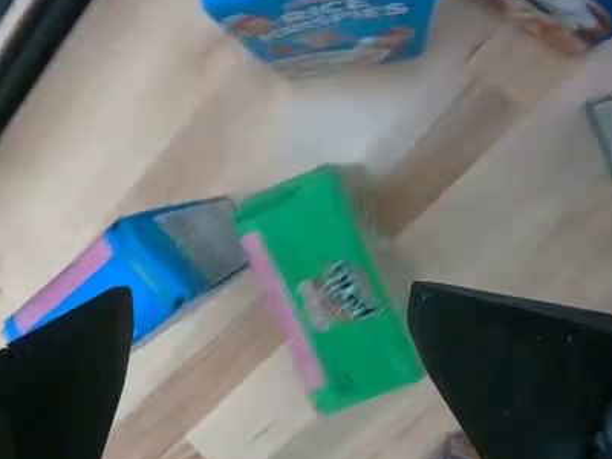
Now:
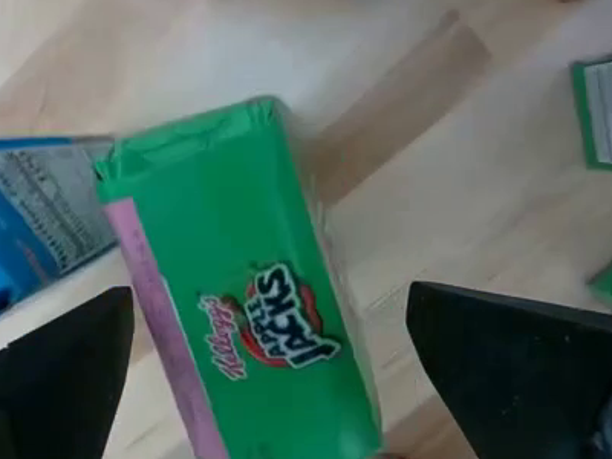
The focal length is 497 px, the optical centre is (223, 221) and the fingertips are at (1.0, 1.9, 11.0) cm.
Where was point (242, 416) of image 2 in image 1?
[330, 351]
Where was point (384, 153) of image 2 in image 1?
[436, 190]
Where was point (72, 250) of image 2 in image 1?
[214, 270]
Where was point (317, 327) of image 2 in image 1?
[368, 296]
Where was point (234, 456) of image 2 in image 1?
[329, 380]
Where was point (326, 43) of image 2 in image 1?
[378, 112]
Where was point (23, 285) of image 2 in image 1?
[191, 292]
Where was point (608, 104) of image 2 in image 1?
out of view
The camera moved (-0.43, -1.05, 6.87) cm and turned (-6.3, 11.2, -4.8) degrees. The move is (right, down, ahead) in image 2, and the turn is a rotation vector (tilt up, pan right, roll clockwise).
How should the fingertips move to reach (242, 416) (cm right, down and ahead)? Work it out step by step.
Match in image 1: (330, 351)
Lens distortion: small
Corrected for the turn = (330, 351) rotated by (6.3, -11.2, 4.8) degrees = (222, 296)
Parallax in y = 296 − 416 = -120 px
Pixels from centre = 296 − 221 = 75 px
Depth = (focal length × move down − pixels from centre × move ahead) / parallax = (497 × (-1.05) − 75 × 6.87) / (-120) = (-521.85 − 515.25) / (-120) = -1037.1 / (-120) = 8.6 cm
Right of the camera = (x − centre x) × depth / focal length = (242 − 223) × 8.6 / 497 = 0.3 cm
Down from the camera = (y − centre y) × depth / focal length = (416 − 221) × 8.6 / 497 = 3.4 cm
Offset = (right, down, depth) − fingertips = (0.3, 3.4, 8.6) − (1.0, 1.9, 11.0) = (-0.7, 1.5, -2.4) cm
Between the fingers? maybe
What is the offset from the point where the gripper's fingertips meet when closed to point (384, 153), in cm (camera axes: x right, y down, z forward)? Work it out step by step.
Match in image 1: (436, 190)
Lens distortion: small
Corrected for the turn = (436, 190) rotated by (6.3, -11.2, 4.8) degrees = (334, 151)
Parallax in x = 334 − 384 = -50 px
Pixels from centre = 334 − 223 = 111 px
Depth = (focal length × move right − pixels from centre × move ahead) / parallax = (497 × (-0.43) − 111 × 6.87) / (-50) = (-213.71 − 762.57) / (-50) = -976.28 / (-50) = 19.5 cm
Right of the camera = (x − centre x) × depth / focal length = (384 − 223) × 19.5 / 497 = 6.3 cm
Down from the camera = (y − centre y) × depth / focal length = (153 − 221) × 19.5 / 497 = -2.7 cm
Offset = (right, down, depth) − fingertips = (6.3, -2.7, 19.5) − (1.0, 1.9, 11.0) = (5.3, -4.6, 8.5) cm
Between the fingers? no
